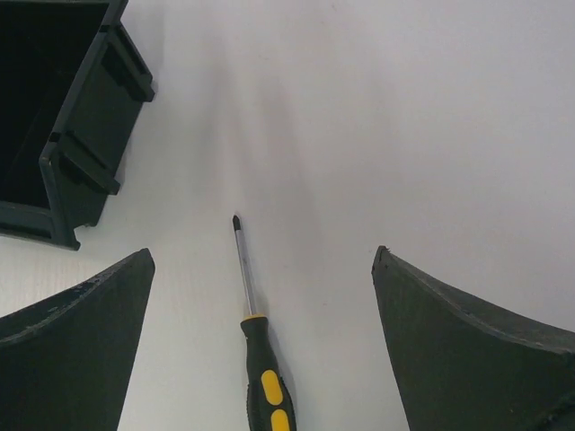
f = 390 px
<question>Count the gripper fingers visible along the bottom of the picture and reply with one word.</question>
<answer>Two</answer>
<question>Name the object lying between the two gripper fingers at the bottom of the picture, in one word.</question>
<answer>Screwdriver</answer>
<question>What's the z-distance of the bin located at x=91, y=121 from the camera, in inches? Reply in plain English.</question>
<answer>Estimated at 10 in.</answer>
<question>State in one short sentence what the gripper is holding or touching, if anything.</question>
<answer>The gripper isn't holding or touching anything.</answer>
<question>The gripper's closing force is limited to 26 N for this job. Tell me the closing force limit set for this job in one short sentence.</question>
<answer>The closing force limit is 26 N.</answer>
